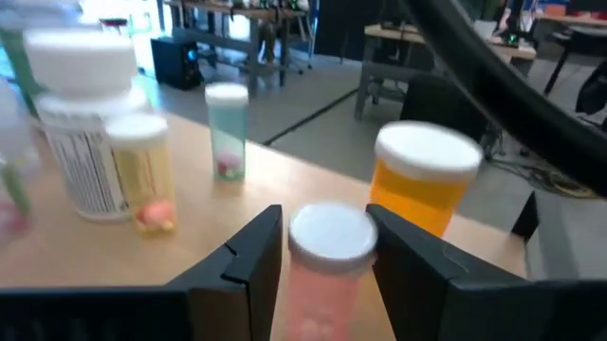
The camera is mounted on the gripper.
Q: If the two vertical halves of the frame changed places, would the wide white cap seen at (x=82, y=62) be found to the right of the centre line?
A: yes
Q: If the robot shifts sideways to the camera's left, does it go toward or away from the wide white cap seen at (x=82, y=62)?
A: toward
